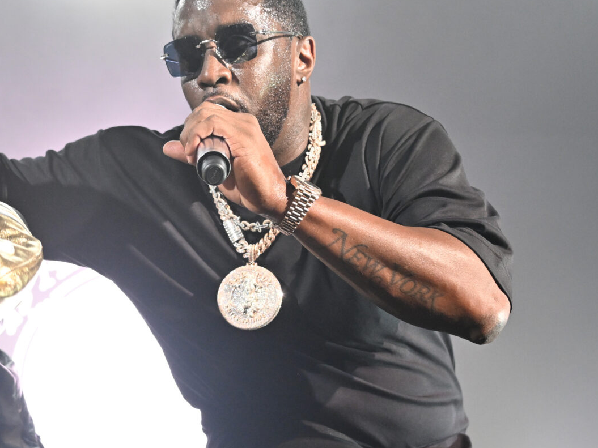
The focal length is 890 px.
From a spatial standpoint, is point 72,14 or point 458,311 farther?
point 72,14

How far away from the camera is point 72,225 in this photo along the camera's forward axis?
2528mm

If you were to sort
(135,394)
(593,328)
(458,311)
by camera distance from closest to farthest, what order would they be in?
(458,311)
(135,394)
(593,328)

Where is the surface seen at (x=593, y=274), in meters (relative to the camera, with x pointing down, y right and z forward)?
(0.45, 2.42, 8.02)

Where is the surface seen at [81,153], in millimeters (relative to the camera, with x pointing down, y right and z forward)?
(-212, -645, 2621)

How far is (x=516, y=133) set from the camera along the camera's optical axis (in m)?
8.08

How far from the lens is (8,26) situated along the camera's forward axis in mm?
7360

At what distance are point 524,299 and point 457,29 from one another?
2358 millimetres

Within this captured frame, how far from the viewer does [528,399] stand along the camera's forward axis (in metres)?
7.74

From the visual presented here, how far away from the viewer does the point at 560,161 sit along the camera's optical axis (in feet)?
26.6

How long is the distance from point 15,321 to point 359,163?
4919 millimetres

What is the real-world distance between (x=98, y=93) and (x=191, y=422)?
2.85 m

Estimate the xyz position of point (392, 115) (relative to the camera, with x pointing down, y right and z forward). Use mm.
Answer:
(-297, 247, 2602)

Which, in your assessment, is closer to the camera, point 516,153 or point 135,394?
point 135,394

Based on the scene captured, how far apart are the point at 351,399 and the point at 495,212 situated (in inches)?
23.4

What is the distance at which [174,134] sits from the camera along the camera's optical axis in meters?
2.59

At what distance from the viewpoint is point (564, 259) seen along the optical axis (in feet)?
26.3

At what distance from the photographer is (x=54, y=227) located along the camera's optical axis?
2505mm

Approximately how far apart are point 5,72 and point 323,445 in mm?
6007

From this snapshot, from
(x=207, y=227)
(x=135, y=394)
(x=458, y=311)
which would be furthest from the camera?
(x=135, y=394)

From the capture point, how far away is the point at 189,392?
100 inches

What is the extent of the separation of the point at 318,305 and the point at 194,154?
1.90 ft

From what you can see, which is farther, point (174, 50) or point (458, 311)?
point (174, 50)
